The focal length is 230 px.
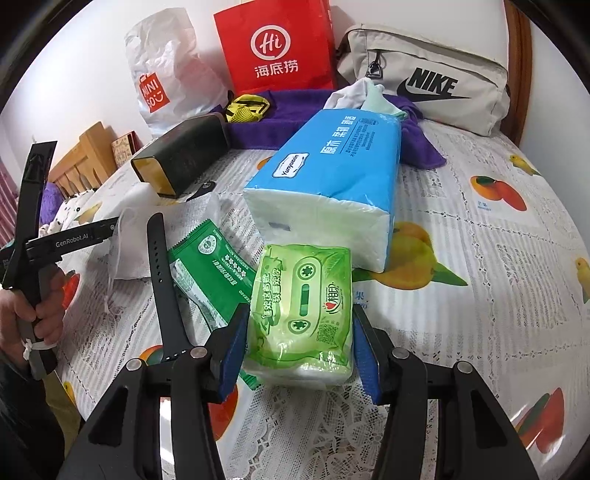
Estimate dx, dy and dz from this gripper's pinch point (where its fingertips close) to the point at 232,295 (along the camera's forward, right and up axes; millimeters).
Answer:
(10, -44, 8)

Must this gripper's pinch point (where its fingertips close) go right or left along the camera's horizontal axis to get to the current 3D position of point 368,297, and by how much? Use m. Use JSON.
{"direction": "right", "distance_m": 0.040}

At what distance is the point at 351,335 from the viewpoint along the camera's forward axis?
9.9 cm

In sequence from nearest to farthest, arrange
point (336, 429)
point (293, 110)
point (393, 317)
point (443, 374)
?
point (443, 374), point (336, 429), point (393, 317), point (293, 110)

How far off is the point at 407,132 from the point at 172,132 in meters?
0.294

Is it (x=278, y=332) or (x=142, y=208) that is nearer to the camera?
(x=278, y=332)

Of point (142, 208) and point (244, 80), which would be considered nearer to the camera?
point (142, 208)

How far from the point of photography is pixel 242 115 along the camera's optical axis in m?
0.328

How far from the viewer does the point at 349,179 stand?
118mm

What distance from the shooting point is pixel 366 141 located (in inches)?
5.53

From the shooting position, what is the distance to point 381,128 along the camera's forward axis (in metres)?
0.156

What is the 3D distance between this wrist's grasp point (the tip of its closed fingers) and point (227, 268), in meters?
0.061

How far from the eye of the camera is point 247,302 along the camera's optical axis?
0.446 ft

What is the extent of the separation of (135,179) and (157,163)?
187mm

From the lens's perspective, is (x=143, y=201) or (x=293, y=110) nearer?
(x=143, y=201)

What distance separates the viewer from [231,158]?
27.8cm

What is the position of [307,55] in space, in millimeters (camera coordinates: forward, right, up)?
(328, 15, 390)

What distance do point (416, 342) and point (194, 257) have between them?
0.528 feet

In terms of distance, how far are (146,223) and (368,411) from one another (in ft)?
0.751

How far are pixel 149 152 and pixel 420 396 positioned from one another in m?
0.312

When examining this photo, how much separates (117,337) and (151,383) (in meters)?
0.123

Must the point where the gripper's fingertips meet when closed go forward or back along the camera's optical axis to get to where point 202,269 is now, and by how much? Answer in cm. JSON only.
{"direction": "forward", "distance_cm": 2.3}

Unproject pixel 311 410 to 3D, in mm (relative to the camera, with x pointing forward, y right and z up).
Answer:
(96, 6, -82)

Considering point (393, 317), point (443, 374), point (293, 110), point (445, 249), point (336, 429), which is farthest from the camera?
point (293, 110)

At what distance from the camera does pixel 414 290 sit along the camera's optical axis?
13.0 cm

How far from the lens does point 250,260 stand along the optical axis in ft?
0.537

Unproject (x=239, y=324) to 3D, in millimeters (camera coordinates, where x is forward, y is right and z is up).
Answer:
(93, -27, -32)
